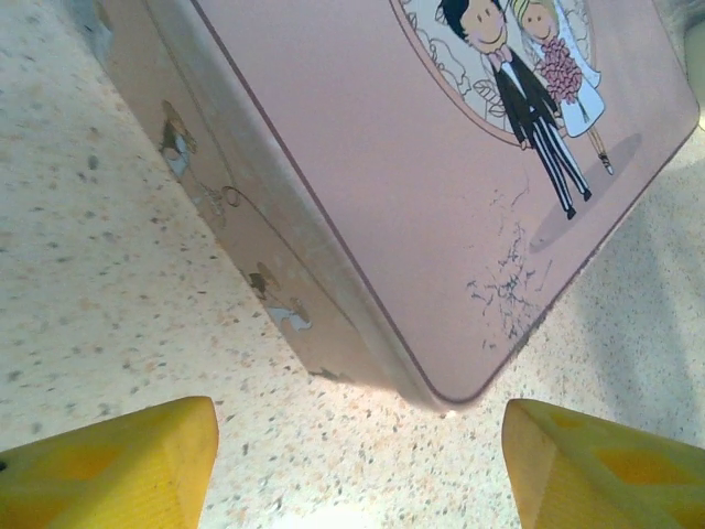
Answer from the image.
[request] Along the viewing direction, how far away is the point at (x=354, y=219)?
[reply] 4.4 in
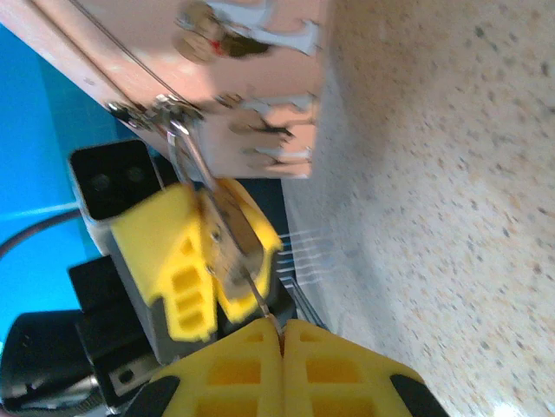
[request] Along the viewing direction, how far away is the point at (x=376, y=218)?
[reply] 8.9 in
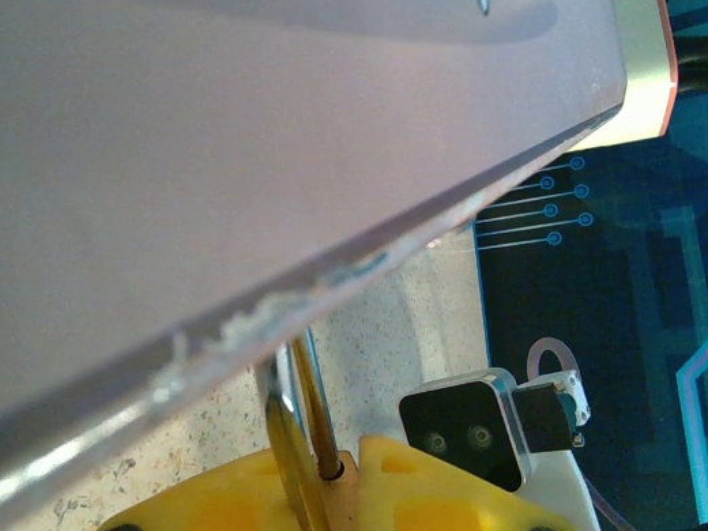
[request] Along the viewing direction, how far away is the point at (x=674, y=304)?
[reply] 24.9 in
